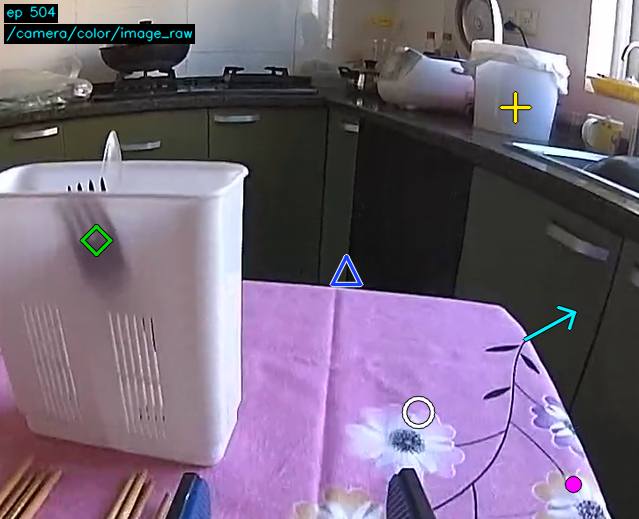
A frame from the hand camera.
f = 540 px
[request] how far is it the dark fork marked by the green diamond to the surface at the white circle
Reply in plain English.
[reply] Taking depth into account, the dark fork marked by the green diamond and the surface at the white circle are 23.2 cm apart.
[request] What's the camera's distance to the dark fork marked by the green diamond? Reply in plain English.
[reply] Measured from the camera, the dark fork marked by the green diamond is 23.4 cm away.
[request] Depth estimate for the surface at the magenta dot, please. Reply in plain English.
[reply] From the lens, the surface at the magenta dot is about 28.4 cm away.
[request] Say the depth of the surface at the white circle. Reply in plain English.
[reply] The distance from the camera to the surface at the white circle is 34.8 cm.
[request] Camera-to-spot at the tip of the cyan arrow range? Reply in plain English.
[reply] The z-distance from the camera to the spot at the tip of the cyan arrow is 76.8 cm.
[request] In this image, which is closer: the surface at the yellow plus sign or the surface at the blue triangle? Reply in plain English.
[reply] When the surface at the yellow plus sign and the surface at the blue triangle are compared by distance to the camera, the closer is the surface at the yellow plus sign.
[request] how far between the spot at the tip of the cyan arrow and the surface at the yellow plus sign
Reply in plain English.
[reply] As the crow flies, the spot at the tip of the cyan arrow to the surface at the yellow plus sign is 62.2 cm.
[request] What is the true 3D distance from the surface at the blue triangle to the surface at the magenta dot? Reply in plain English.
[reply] Taking depth into account, the surface at the blue triangle and the surface at the magenta dot are 149.4 cm apart.
